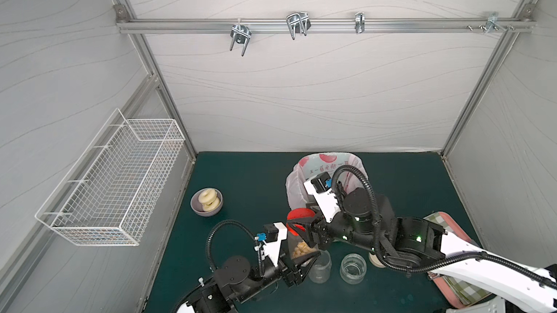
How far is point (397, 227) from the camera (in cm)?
47.4
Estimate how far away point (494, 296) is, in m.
0.436
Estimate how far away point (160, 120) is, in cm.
77.0
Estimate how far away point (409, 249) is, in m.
0.427
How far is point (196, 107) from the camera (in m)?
1.071
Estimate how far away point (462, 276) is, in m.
0.422
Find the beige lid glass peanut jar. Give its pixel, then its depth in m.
(353, 268), 0.893 m
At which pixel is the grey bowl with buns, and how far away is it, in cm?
(207, 202), 98.3 cm
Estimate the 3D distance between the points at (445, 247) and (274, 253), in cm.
33.6
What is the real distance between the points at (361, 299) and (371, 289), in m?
0.049
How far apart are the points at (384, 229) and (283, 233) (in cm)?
23.5
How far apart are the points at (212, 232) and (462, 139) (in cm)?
111.7
